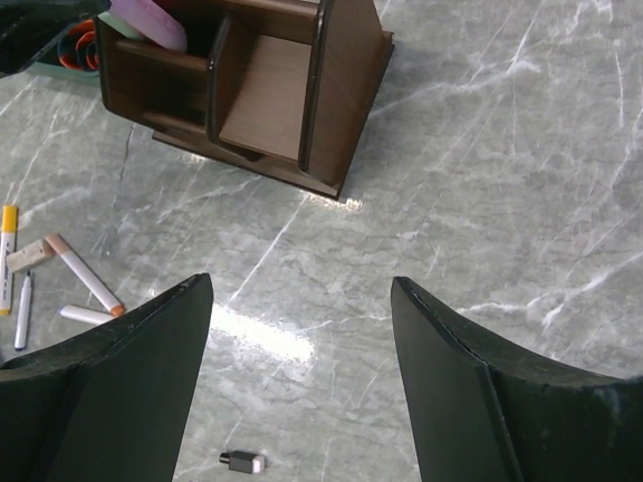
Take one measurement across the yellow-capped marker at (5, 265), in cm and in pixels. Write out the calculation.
Real span ~ 12.3 cm
Edge pixels: (2, 315), (10, 206)
Apparent span = sqrt((10 - 2)**2 + (315 - 206)**2) = 109 px
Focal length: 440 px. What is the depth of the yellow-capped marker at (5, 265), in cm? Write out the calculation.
Distance = focal length * real span / apparent span = 440 * 12.3 / 109 = 49.7 cm
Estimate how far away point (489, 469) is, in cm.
6.8
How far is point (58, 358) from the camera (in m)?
0.08
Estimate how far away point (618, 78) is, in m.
0.33
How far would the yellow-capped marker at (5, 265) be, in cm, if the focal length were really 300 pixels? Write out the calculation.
Distance = focal length * real span / apparent span = 300 * 12.3 / 109 = 33.9 cm
